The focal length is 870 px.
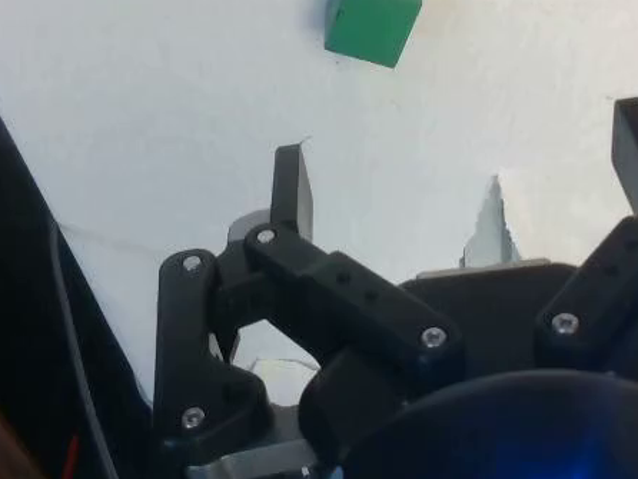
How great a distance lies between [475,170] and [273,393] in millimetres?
359

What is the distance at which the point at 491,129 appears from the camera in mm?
659

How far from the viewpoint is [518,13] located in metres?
0.59

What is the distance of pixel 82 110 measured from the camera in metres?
0.66

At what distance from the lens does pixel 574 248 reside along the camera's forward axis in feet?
2.45

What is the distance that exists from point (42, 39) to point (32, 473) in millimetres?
700

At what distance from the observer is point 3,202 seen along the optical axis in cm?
116.3

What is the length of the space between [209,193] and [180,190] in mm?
23

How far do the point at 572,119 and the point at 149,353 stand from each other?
0.47 metres

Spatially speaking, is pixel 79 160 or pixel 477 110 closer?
pixel 477 110

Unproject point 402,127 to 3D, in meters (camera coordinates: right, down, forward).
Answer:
(0.063, -0.085, 0.661)

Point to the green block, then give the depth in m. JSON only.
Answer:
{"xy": [374, 3], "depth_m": 0.532}

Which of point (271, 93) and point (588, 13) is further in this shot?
point (271, 93)

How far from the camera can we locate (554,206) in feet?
2.35

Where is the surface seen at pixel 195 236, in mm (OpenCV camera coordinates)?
(-107, -2, 753)

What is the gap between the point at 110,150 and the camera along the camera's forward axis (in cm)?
68.6

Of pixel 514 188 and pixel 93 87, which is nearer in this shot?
pixel 93 87

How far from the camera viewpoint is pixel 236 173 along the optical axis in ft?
2.29
